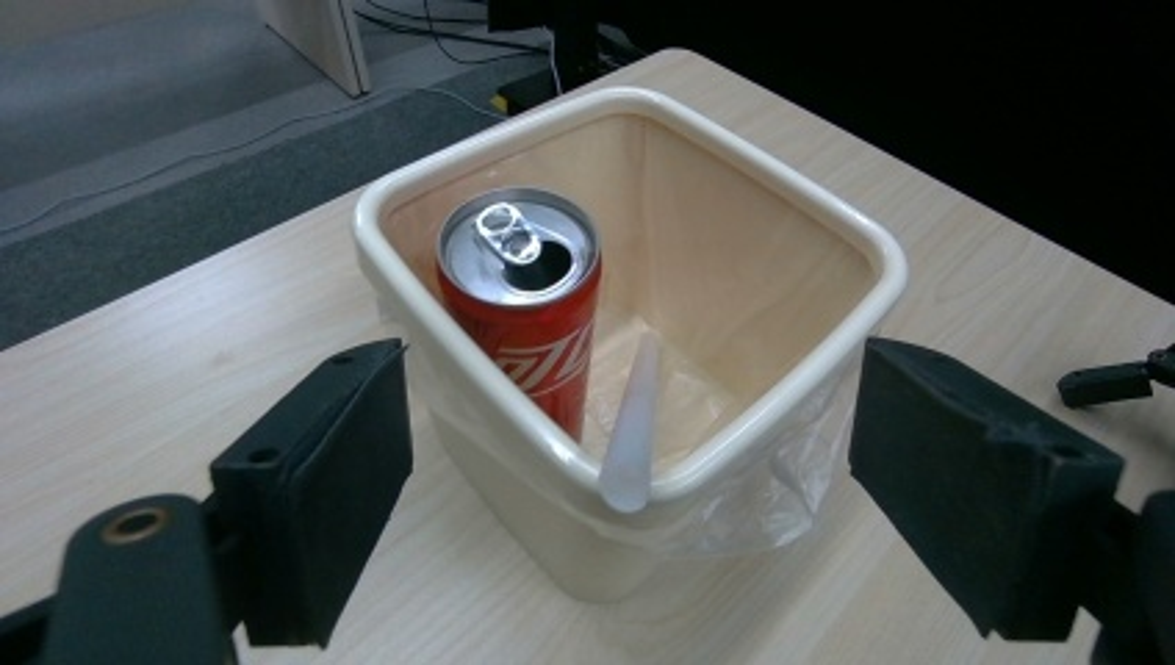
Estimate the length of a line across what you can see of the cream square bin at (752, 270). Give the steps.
Physical span ~ 19.5 cm
Edge pixels: (566, 101), (750, 546)
Span in pixels = sqrt((750 - 566)**2 + (546 - 101)**2) = 482 px
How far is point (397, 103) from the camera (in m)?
1.60
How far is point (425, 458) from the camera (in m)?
0.32
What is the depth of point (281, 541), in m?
0.06
